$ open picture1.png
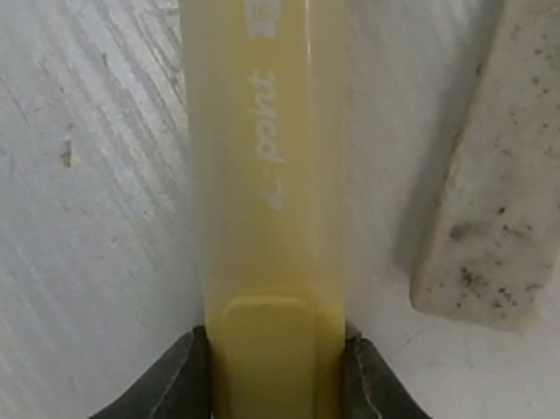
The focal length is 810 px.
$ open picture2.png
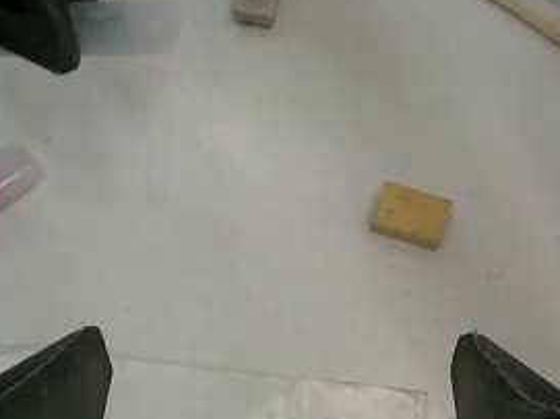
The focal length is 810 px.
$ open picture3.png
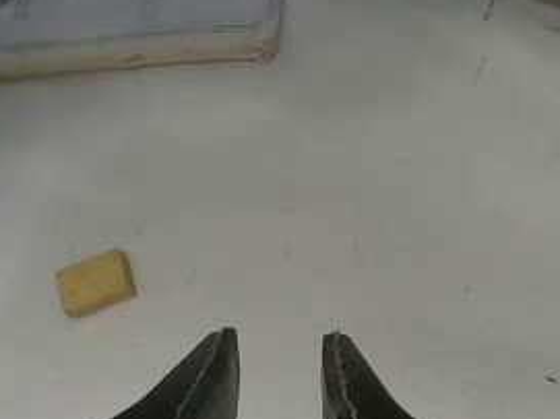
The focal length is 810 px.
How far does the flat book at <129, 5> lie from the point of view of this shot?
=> Looks like 45.3 centimetres.
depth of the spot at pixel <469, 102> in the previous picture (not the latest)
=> It's about 39.6 centimetres away.
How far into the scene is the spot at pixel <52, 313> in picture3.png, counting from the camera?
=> Depth: 38.5 centimetres.
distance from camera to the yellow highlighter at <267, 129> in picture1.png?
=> It's 12.0 centimetres away.
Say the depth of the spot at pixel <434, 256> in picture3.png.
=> About 35.4 centimetres.
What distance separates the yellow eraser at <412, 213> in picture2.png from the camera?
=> That's 36.2 centimetres.
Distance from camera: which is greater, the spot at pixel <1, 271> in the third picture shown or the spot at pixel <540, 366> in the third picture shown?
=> That's the spot at pixel <1, 271> in the third picture shown.
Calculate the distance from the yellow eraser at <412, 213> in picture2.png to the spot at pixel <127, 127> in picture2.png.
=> approx 14.4 centimetres
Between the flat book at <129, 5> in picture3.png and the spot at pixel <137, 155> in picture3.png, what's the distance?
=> About 9.4 centimetres apart.
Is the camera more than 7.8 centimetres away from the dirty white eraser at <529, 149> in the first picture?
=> Yes.
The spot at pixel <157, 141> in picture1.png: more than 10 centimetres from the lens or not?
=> Yes.
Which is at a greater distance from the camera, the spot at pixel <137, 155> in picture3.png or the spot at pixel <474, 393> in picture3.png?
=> the spot at pixel <137, 155> in picture3.png
